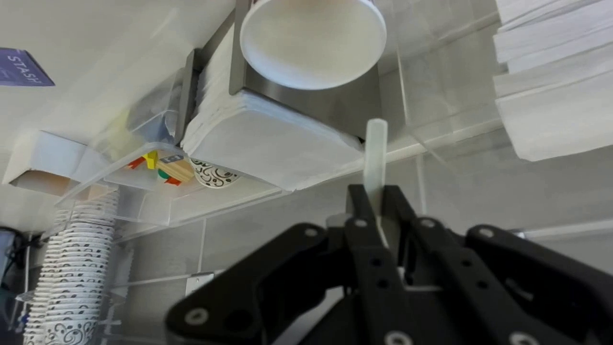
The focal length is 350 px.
Need depth of the point at (281,224) from the camera.

53.3cm

Need depth of the point at (382,135) from the camera.

17.1cm

Need depth of the point at (544,68) from the camera.

19.6cm

Need depth of the point at (8,48) from the camera.

38.0cm

Need depth of the point at (443,231) from the camera.

12.3cm

Need depth of the point at (327,245) from the camera.

12.1cm

How far is the point at (33,121) from where the picture was taken?

52.6cm

How much is the distance from the point at (33,121) to the point at (544,68)?

63.6cm

